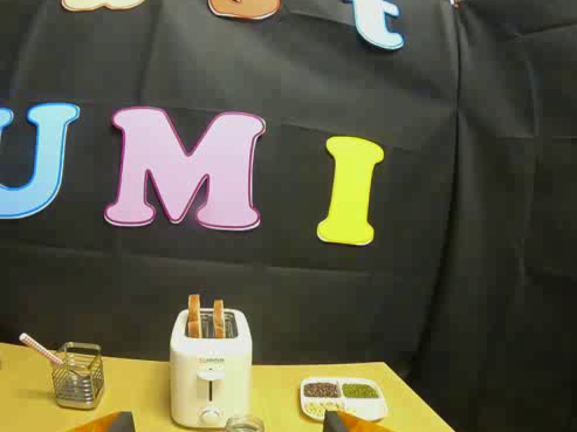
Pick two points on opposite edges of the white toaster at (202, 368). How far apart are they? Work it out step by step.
True size ≈ 11.2 cm
Edges: (170, 368), (249, 368)
Apparent size = 249 - 170 = 79 px
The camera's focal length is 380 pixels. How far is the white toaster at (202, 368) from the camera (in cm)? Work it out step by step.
Depth = focal length * true size / apparent size = 380 * 11.2 / 79 = 53.9 cm
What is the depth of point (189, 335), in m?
0.57
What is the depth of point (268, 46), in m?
0.80
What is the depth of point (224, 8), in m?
0.77
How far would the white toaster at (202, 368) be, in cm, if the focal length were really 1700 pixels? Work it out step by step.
Depth = focal length * true size / apparent size = 1700 * 11.2 / 79 = 241.0 cm
